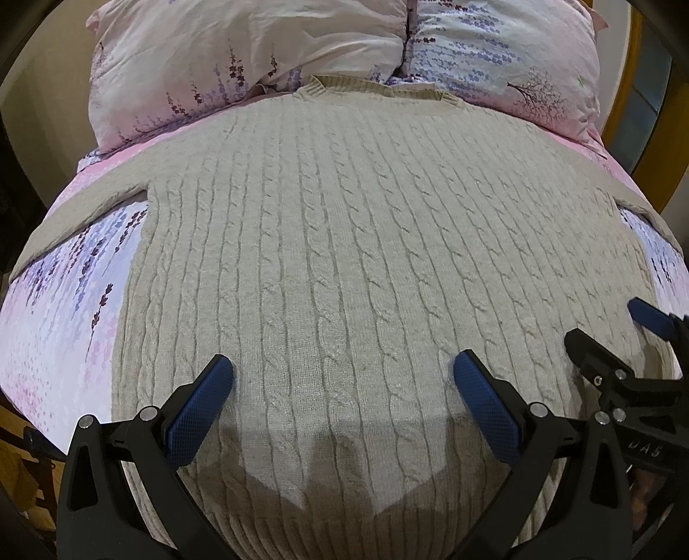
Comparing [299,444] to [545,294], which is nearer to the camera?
[299,444]

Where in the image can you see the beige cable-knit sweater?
(358, 241)

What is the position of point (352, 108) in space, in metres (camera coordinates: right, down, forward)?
(0.011, -0.198, 0.262)

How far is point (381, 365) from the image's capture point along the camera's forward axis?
0.366 feet

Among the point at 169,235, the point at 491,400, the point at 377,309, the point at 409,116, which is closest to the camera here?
the point at 491,400

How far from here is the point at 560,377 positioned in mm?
100

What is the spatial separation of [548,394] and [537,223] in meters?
0.129

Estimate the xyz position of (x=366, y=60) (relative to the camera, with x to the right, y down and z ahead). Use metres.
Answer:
(0.031, -0.290, 0.263)

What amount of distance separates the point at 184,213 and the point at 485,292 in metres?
0.204

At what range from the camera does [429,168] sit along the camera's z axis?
0.633 feet

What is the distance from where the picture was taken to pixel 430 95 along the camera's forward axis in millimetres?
298

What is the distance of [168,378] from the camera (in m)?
0.106

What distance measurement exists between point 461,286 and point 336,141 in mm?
164

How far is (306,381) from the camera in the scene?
108 mm

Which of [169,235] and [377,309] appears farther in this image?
[169,235]

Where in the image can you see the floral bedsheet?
(60, 310)

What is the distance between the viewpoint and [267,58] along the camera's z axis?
242mm

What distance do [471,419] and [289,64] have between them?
39.4cm

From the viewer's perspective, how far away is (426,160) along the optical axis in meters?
0.199
